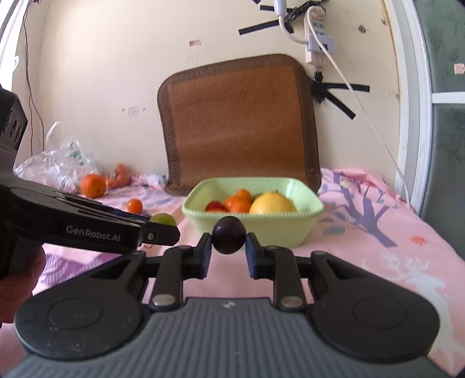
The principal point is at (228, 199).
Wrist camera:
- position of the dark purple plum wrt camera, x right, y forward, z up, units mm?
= (1, 136, -31)
